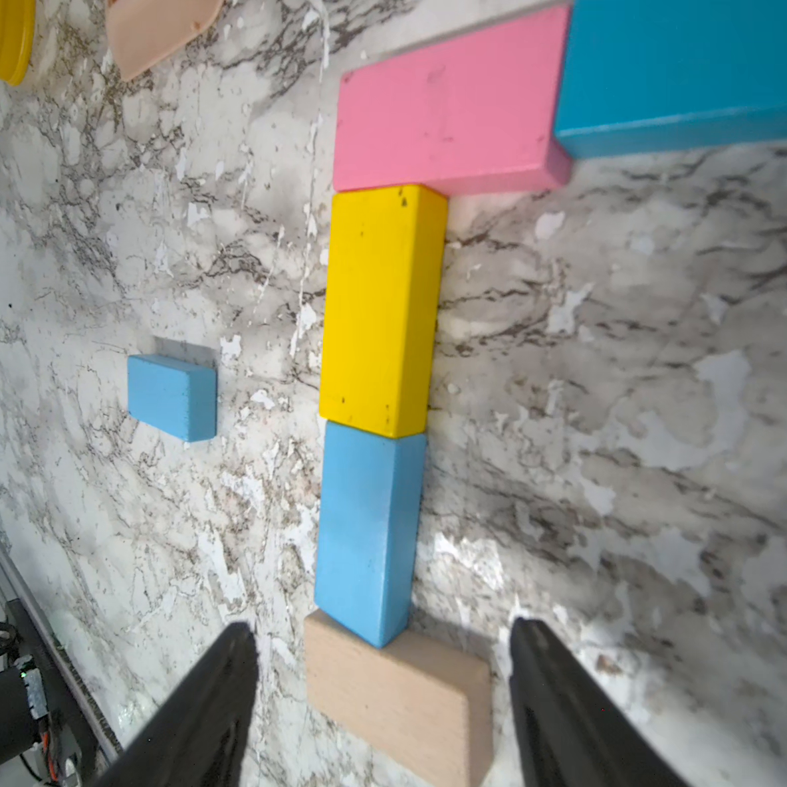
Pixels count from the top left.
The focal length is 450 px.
Input: Which of the yellow block at (389, 223) and the light blue block at (371, 474) is the more distant one from the gripper's fingertips?
Output: yellow block
Input: Looking from the teal rectangular block at (172, 389) in the image, is the tan block at (407, 693) up or down?
Output: down
Input: In this view, is the pink block at (447, 114) located to the left of the fingertips?
Output: no
Input: To bring the teal rectangular block at (172, 389) to the pink block at (447, 114), should the robot move it toward the left or the right side of the image?
Output: right
Input: When the teal rectangular block at (172, 389) is moved over to the pink block at (447, 114), does it end up farther from the camera or closer to it?
Output: closer
